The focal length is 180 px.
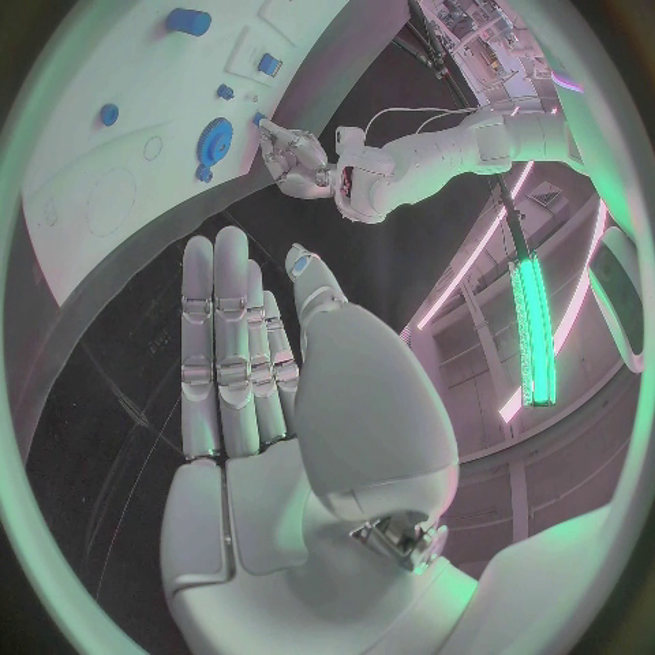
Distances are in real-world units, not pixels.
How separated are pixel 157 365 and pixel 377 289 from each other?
4.246 feet

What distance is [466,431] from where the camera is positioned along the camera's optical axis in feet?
6.592

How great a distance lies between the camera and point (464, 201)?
928 mm

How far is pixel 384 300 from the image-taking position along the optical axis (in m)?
1.290

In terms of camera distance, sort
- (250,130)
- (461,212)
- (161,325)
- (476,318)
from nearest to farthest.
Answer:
(250,130) → (161,325) → (461,212) → (476,318)

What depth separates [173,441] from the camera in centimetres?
51.0

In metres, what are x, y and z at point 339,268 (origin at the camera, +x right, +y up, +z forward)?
(0.119, 0.311, 1.177)

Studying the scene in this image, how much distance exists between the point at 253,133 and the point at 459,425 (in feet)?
10.442

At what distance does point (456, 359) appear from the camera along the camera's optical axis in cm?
238.2

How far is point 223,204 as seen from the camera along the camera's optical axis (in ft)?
1.155

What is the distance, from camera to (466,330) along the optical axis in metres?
2.348

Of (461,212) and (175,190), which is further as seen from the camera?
(461,212)

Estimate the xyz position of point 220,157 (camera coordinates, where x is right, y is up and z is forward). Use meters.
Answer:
(-0.151, 0.204, 0.207)

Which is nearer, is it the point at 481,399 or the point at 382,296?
the point at 382,296

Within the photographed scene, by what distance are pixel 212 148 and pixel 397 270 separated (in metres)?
1.207

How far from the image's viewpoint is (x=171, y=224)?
0.225 meters

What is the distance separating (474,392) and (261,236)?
10.057 feet

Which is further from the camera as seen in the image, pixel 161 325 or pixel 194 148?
pixel 161 325

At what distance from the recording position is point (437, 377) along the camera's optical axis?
250.5 cm

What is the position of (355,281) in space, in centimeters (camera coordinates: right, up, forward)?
(23.5, 24.9, 122.4)

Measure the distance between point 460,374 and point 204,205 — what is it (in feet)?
10.415

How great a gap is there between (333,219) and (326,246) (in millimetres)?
145

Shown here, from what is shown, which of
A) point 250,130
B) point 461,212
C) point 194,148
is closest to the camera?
point 194,148
